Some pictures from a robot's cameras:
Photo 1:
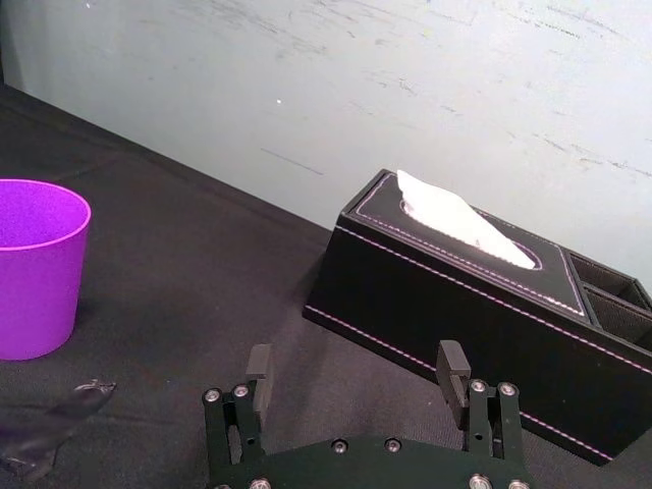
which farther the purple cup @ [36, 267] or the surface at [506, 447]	purple cup @ [36, 267]
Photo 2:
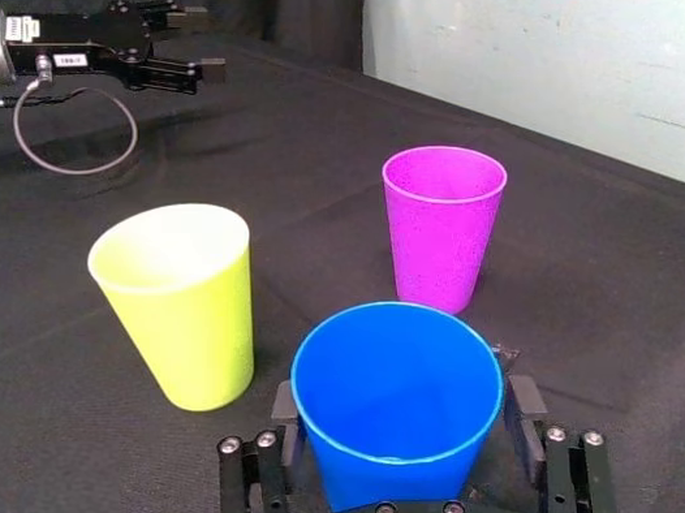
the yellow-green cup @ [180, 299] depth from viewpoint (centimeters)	19.3
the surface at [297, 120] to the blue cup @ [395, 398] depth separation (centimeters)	35.1
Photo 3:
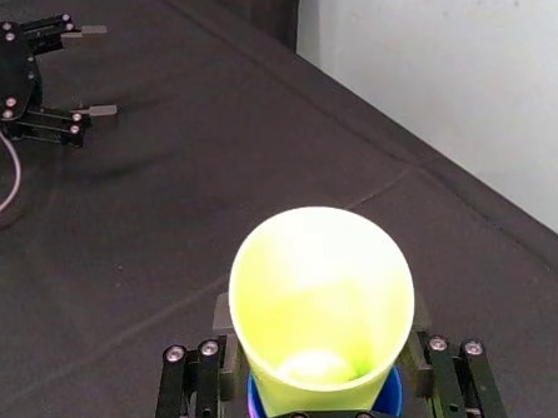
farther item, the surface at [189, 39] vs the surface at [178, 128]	surface at [189, 39]
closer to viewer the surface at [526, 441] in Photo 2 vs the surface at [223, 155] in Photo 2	surface at [526, 441] in Photo 2
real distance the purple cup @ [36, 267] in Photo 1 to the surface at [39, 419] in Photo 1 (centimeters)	7.6
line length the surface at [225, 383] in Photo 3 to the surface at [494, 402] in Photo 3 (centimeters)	8.0
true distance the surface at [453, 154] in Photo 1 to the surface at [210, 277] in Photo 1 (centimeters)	43.7
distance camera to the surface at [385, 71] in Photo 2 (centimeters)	104.1
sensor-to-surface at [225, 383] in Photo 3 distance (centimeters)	15.6
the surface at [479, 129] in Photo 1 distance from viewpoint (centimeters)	57.9
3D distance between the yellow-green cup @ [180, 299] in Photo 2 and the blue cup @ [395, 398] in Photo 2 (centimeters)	9.0
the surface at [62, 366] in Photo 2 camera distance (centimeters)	27.3
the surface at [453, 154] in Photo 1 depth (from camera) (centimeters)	60.6
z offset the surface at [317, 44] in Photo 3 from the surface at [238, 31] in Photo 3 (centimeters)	37.2
